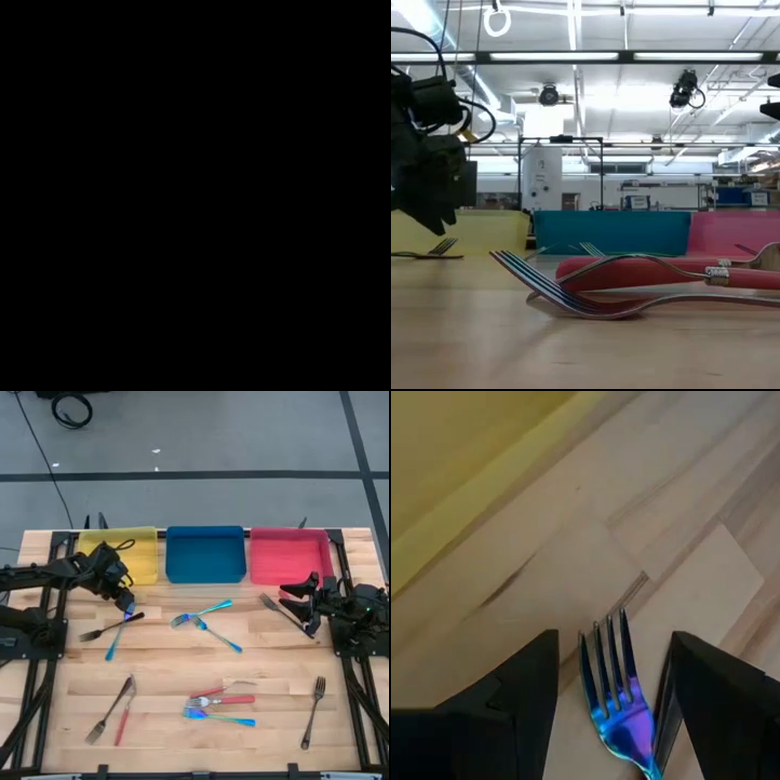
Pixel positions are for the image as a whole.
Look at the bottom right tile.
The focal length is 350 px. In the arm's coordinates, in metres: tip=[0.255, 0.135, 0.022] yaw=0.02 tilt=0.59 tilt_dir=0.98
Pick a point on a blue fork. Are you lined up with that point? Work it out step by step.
Blue fork: pixel (617, 705)
Going straight down, the gripper lands at: (585, 646)
Gap right in the image ≈ 0.013 m
Gap up in the image ≈ -0.025 m
Image right, in the arm's axes = (cos(yaw), sin(yaw)) = (cos(0.02), sin(0.02)) = (1.000, 0.020)
Image up, in the arm's axes = (-sin(yaw), cos(yaw)) = (-0.020, 1.000)
Move = gap right × image right + gap up × image up = 0.013 × (1.000, 0.020) + (-0.025) × (-0.020, 1.000) = (0.013, -0.025) m
Target = tip + move = (0.255, 0.135) + (0.013, -0.025) = (0.268, 0.110) m
Length of the move = √(0.013² + (-0.025)²) = 0.028 m
Lined up (within 0.02 m)? 0.028 ≥ 0.02, so no
